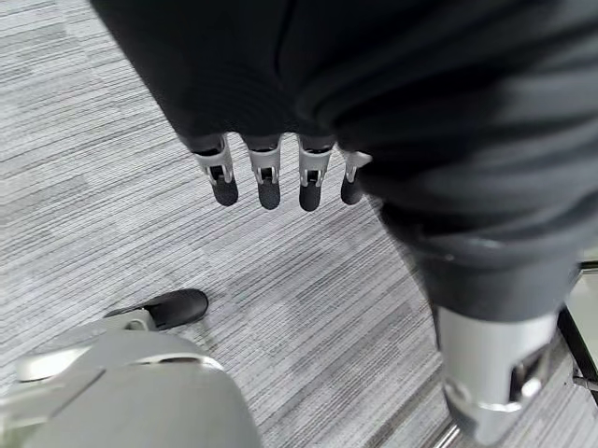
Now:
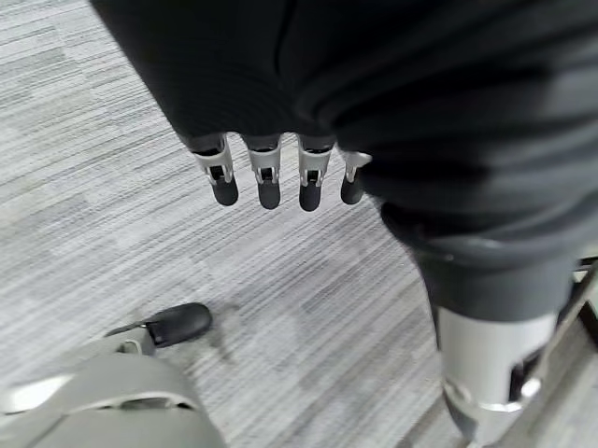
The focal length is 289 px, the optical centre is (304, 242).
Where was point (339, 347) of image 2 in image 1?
[329, 336]
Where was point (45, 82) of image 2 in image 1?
[46, 59]
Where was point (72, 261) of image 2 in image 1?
[71, 243]
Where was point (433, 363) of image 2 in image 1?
[416, 355]
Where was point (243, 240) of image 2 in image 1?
[241, 229]
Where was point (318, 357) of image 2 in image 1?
[309, 344]
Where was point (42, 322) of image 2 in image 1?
[41, 301]
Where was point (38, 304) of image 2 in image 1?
[37, 284]
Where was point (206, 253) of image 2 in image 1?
[204, 241]
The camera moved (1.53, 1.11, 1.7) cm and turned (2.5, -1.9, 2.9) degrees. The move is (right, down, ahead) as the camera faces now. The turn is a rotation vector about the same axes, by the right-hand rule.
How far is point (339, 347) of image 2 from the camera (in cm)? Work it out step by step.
Match in image 1: (329, 336)
Lens distortion: small
Without the rotation = (329, 336) rotated by (-2.5, 1.9, -2.9) degrees = (344, 349)
Disparity in x = 344 - 339 = 5 px, too small to triangulate
Depth ≈ 64.2 cm
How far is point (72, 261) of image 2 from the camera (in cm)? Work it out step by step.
Match in image 1: (71, 243)
Lens distortion: small
Without the rotation = (71, 243) rotated by (-2.5, 1.9, -2.9) degrees = (87, 267)
Disparity in x = 87 - 72 = 15 px
Pixels from centre = 87 - 304 = -217 px
Depth = (focal length · move right - pixels from centre · move ahead) / disparity = (289 · 1.53 - (-217) · 1.7) / 15 = (442.17 - (-368.9)) / 15 = 811.07 / 15 = 54.1 cm
